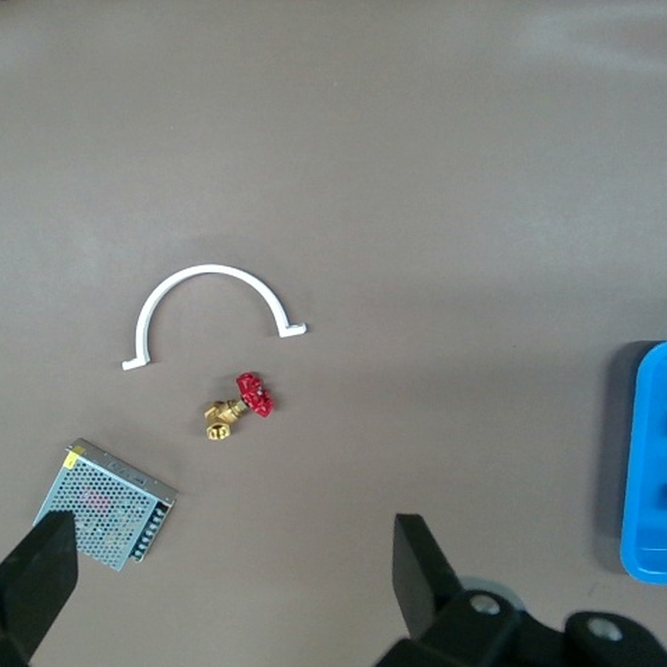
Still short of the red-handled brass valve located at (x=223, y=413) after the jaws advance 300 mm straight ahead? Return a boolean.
true
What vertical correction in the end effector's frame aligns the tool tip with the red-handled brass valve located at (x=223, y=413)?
52 mm down
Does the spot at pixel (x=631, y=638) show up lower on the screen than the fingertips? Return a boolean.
true
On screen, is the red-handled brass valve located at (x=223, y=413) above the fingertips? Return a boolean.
true
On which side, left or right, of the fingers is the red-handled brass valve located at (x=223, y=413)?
left
